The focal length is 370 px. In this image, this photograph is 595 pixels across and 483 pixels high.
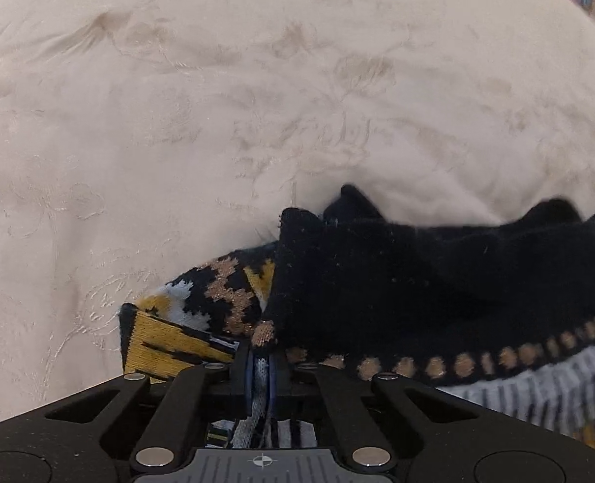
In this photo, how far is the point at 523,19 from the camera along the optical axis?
462 millimetres

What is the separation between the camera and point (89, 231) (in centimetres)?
17.3

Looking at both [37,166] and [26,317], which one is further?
[37,166]

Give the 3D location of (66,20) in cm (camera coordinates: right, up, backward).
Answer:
(-24.8, 25.5, -28.9)

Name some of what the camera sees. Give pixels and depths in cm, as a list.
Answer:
- cream bedspread (118, 133): 20.9 cm
- small knitted sweater (413, 281): 16.6 cm

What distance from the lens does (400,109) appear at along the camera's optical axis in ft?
0.851

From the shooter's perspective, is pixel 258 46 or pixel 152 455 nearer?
pixel 152 455

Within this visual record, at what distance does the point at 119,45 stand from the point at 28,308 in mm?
240

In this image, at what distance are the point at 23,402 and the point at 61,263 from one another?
0.249 ft

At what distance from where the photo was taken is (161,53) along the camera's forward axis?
25.9 cm

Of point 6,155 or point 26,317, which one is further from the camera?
point 6,155

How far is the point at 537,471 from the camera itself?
4.8cm

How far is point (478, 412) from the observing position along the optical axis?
0.070m

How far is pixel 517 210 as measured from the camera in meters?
0.229

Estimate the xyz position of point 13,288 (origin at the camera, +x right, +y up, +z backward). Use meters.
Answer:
(-0.151, -0.023, -0.150)

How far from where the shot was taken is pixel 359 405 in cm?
7.7

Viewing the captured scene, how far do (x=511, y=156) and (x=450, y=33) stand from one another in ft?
0.664

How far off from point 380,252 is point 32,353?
0.578 feet
